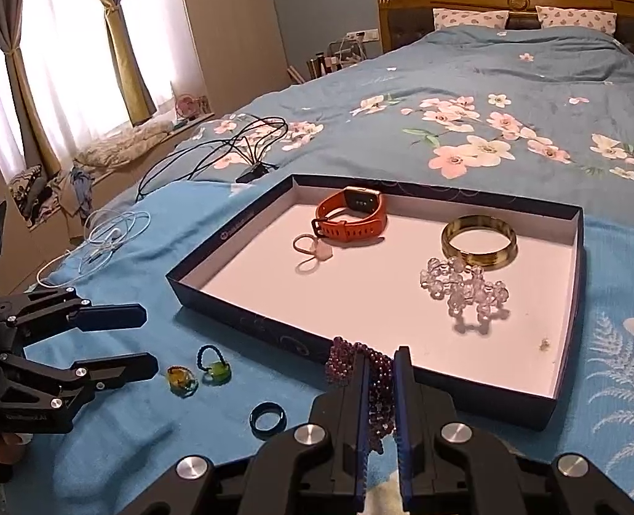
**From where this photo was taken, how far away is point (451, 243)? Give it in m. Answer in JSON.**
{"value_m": 0.294}

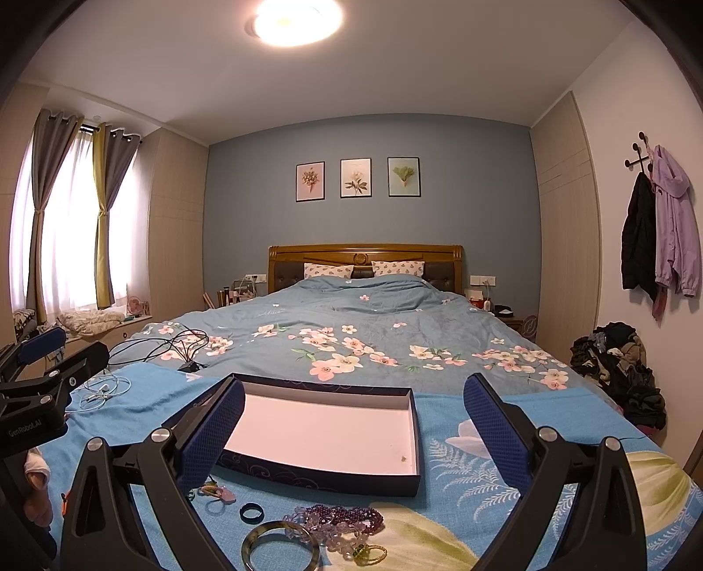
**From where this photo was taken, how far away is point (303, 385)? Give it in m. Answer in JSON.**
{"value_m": 0.402}

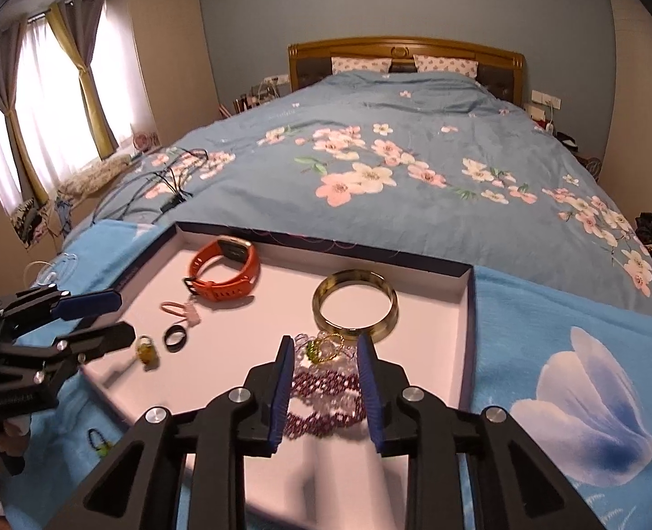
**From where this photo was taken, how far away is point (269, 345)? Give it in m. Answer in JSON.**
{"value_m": 0.185}

